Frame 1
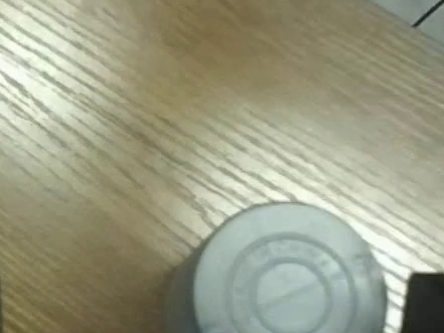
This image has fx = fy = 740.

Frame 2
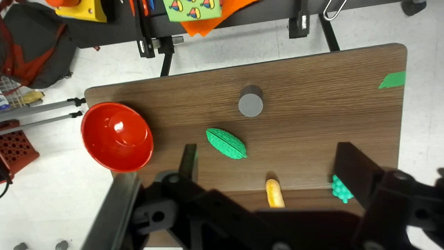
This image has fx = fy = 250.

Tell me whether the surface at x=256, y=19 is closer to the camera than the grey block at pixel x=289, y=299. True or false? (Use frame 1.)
false
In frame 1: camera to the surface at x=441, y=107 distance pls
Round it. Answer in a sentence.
The depth is 11 inches.
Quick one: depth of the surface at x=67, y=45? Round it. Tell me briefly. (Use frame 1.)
Somewhere near 10 inches.
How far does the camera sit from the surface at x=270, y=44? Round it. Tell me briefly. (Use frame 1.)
Roughly 10 inches.
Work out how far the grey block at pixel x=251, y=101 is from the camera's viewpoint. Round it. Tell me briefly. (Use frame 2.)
Depth: 18 inches.
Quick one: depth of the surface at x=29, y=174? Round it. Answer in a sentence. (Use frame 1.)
The camera is 10 inches from the surface at x=29, y=174.
